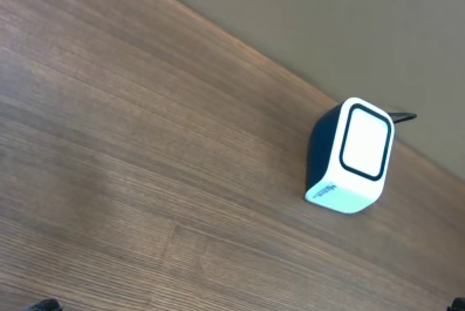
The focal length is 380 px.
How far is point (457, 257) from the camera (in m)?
0.61
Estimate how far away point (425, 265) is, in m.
0.56
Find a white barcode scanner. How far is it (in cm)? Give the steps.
Pixel: (354, 130)
Edge pixels: (326, 207), (372, 105)
Size in pixels = sqrt((372 - 326)^2 + (207 - 105)^2) = 112 px
Real size: about 14.0 cm
Distance from the camera = focal length * real size / size in pixels = 380 * 14.0 / 112 = 47.5 cm
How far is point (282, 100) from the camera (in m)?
0.53
